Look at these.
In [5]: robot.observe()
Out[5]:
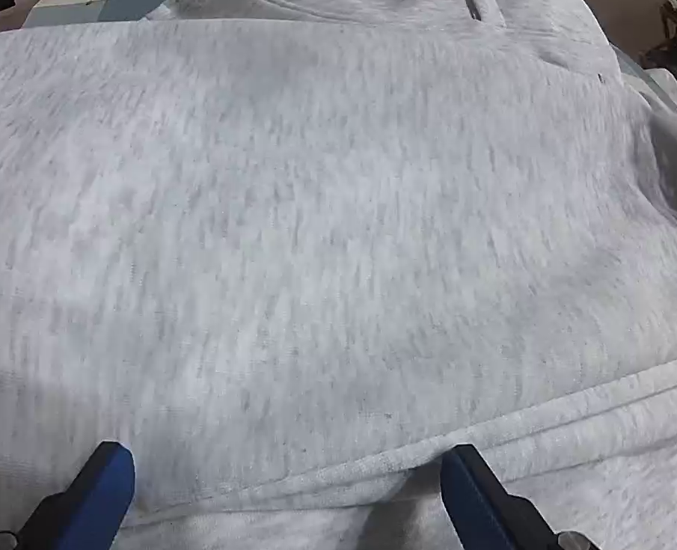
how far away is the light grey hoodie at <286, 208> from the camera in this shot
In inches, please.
Approximately 5.1 inches.

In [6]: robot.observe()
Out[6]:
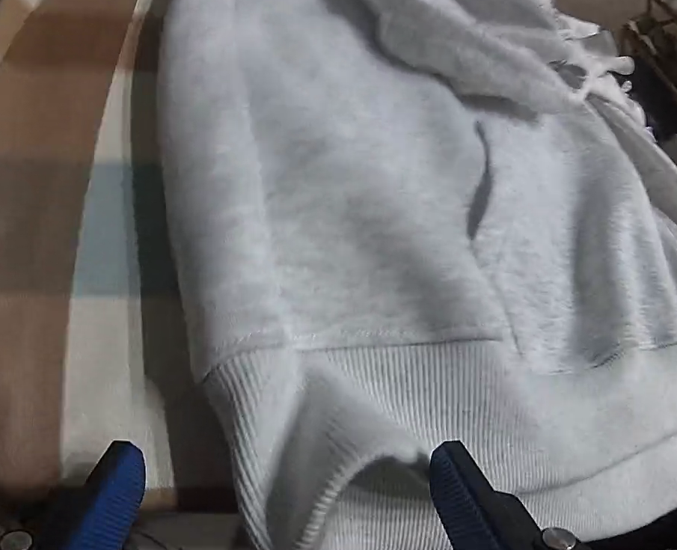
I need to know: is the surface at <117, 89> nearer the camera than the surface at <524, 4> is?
yep

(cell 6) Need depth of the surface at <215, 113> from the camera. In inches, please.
Depth: 5.9 inches.

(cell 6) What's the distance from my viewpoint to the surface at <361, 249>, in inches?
Depth: 6.2 inches.

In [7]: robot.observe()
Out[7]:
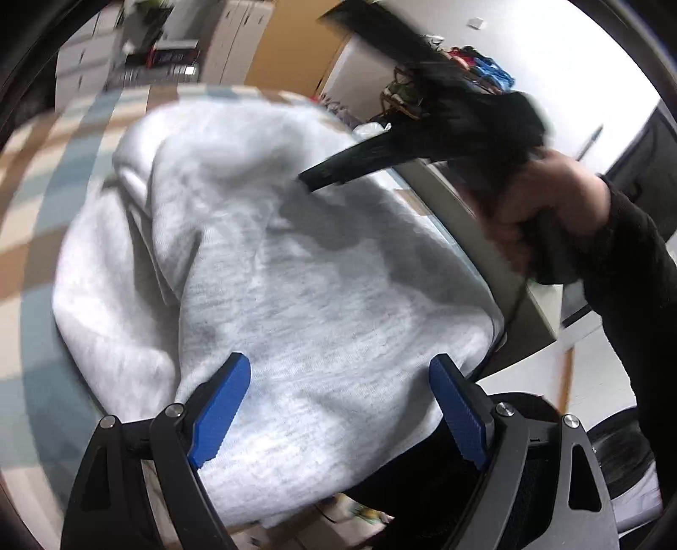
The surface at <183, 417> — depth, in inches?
3.0 inches from the camera.

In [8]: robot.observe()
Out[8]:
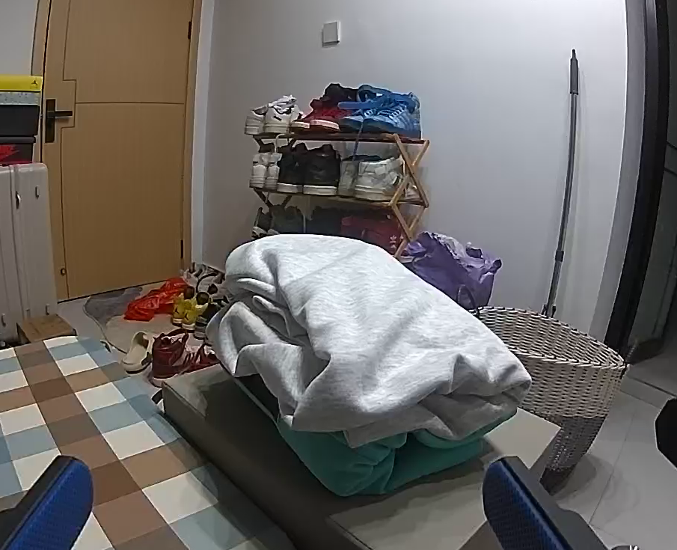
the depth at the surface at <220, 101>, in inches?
It's about 81.6 inches away.

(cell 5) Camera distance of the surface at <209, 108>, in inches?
The camera is 5.4 inches from the surface at <209, 108>.

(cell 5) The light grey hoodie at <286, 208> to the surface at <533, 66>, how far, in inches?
They're about 5.5 inches apart.

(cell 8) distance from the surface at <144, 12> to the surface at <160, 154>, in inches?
My estimate is 28.6 inches.

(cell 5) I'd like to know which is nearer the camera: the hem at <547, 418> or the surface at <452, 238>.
Going with the hem at <547, 418>.

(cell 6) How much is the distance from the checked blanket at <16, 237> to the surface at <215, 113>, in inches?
It's about 3.2 inches.

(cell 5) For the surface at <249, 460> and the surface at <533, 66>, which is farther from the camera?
The surface at <533, 66> is further.

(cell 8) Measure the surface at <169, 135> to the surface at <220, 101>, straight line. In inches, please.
I get 11.6 inches.

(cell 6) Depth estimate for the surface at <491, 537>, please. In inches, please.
Roughly 2.9 inches from the viewpoint.

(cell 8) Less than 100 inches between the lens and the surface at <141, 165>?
yep

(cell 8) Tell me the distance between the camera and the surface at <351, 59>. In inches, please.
Its depth is about 62.5 inches.

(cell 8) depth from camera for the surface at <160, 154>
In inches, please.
Roughly 79.2 inches from the viewpoint.

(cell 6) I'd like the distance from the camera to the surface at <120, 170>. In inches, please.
Maybe 6.1 inches.

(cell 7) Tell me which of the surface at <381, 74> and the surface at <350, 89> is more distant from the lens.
I think the surface at <350, 89>.

